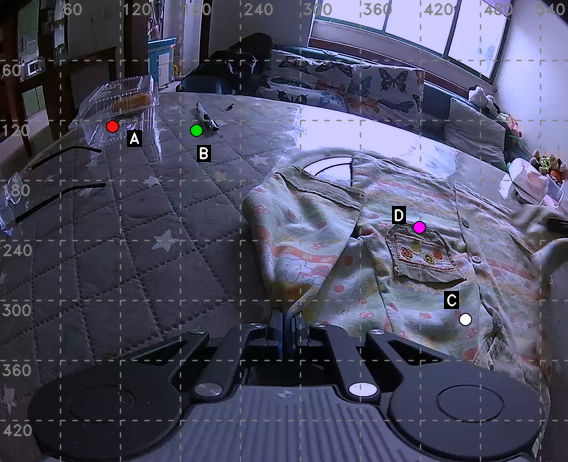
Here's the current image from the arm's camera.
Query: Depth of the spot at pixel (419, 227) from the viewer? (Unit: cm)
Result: 25.8 cm.
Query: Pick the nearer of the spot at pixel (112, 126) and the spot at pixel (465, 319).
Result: The spot at pixel (465, 319).
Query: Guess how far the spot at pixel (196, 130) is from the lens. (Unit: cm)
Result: 36.7 cm.
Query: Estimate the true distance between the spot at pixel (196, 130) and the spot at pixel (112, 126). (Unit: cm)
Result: 13.4 cm.
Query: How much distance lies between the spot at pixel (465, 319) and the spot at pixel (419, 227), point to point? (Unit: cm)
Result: 11.4 cm.
